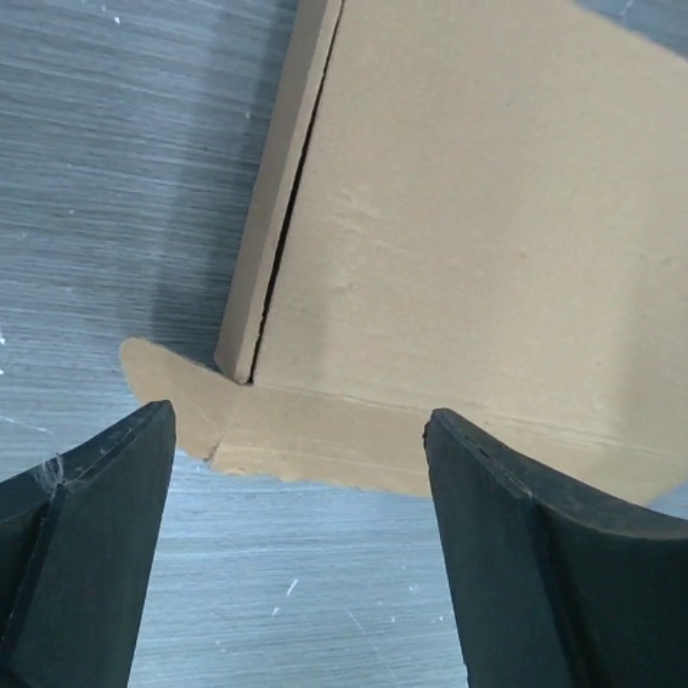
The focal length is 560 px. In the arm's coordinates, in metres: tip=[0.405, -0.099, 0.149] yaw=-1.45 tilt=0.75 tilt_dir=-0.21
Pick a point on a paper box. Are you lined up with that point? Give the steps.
Paper box: pixel (505, 228)
Where the gripper would land if it went straight down: (241, 356)
Gap right in the picture ≈ 0.113 m
Gap up in the picture ≈ 0.051 m
Picture right, in the arm's axes = (cos(yaw), sin(yaw)) = (cos(-1.45), sin(-1.45)) = (0.121, -0.993)
Picture up, in the arm's axes = (-sin(yaw), cos(yaw)) = (0.993, 0.121)
Move = gap right × picture right + gap up × picture up = 0.113 × (0.121, -0.993) + 0.051 × (0.993, 0.121) = (0.064, -0.106) m
Goal = tip + move = (0.405, -0.099) + (0.064, -0.106) = (0.469, -0.205) m
Distance to move = √(0.064² + (-0.106)²) = 0.124 m
Lined up (within 0.02 m)? 0.124 ≥ 0.02, so no
